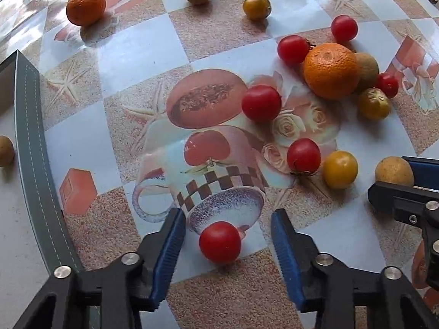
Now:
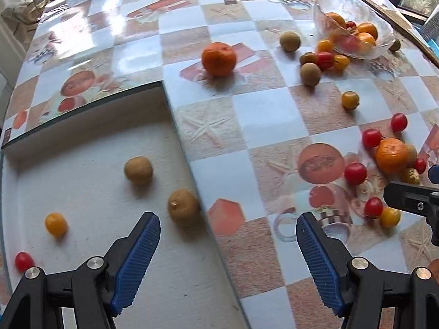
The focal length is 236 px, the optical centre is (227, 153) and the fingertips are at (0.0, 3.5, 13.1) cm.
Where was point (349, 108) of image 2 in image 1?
[256, 18]
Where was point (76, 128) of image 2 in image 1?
out of view
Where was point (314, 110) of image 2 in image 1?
[202, 30]
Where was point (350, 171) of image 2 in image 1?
[248, 99]
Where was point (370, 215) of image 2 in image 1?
[299, 169]
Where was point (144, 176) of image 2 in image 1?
[6, 158]
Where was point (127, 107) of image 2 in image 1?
[3, 87]
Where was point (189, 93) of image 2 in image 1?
[58, 54]
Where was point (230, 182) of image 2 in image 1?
[82, 146]
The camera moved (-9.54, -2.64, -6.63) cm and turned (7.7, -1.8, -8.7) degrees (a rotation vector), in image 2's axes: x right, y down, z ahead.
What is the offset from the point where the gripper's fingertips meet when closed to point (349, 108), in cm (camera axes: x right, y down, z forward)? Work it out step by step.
Match in image 1: (256, 18)
Lens distortion: too large to triangulate
Estimated depth ≈ 23.5 cm
Right of the camera ≈ 13.5 cm
Down from the camera ≈ -5.1 cm
From the fingertips = (right, down, depth) - fingertips = (13.5, -5.1, 23.5) - (0.0, 3.5, 13.1) = (13.5, -8.6, 10.4) cm
Between the fingers? no
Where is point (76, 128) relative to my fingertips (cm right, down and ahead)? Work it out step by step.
Match in image 1: out of view, so can't triangulate
Estimated depth ≈ 20.8 cm
Right of the camera ≈ -15.7 cm
Down from the camera ≈ -2.6 cm
From the fingertips = (right, down, depth) - fingertips = (-15.7, -2.6, 20.8) - (0.0, 3.5, 13.1) = (-15.7, -6.1, 7.7) cm
Between the fingers? no
